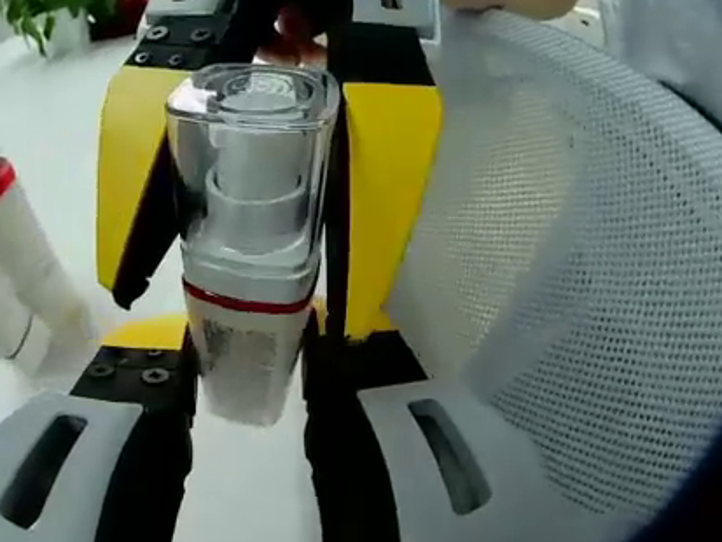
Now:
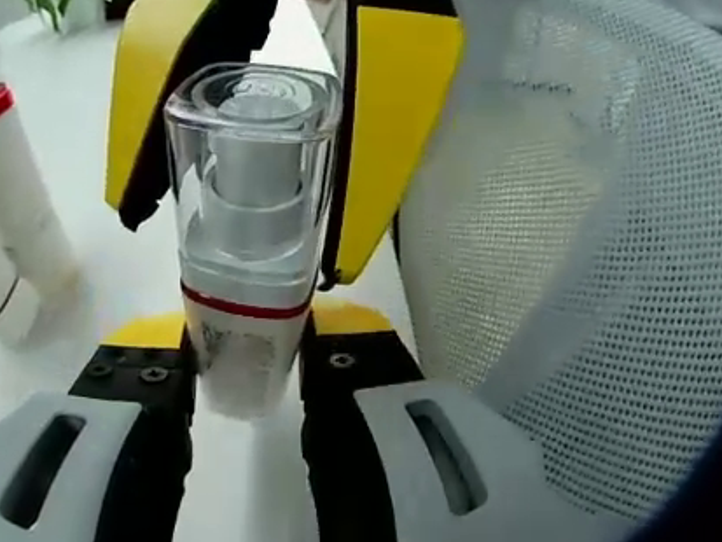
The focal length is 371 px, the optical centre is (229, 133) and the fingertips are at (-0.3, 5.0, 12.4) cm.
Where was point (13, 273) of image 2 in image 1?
[27, 315]
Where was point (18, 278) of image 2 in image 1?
[31, 318]
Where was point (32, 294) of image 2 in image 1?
[43, 329]
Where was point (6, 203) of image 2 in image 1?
[15, 258]
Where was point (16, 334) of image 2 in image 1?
[34, 364]
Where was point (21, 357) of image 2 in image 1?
[39, 382]
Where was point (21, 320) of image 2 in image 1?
[37, 352]
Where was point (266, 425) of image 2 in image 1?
[269, 429]
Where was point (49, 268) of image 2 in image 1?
[55, 304]
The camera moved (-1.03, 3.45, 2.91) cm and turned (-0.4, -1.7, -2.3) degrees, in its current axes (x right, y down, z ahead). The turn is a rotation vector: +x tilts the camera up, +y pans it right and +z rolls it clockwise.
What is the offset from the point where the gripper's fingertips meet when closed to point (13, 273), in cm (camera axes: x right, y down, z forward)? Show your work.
In image 1: (27, 315)
Lens distortion: too large to triangulate
Estimated depth ≈ 17.3 cm
Right of the camera ≈ -12.3 cm
Down from the camera ≈ 8.0 cm
Offset = (right, down, depth) − fingertips = (-12.3, 8.0, 17.3) − (-0.3, 5.0, 12.4) = (-12.0, 3.0, 4.9) cm
Between the fingers? no
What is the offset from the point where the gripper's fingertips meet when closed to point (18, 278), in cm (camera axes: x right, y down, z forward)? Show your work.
In image 1: (31, 318)
Lens distortion: too large to triangulate
Estimated depth ≈ 17.7 cm
Right of the camera ≈ -12.2 cm
Down from the camera ≈ 8.4 cm
Offset = (right, down, depth) − fingertips = (-12.2, 8.4, 17.7) − (-0.3, 5.0, 12.4) = (-11.9, 3.4, 5.3) cm
Between the fingers? no
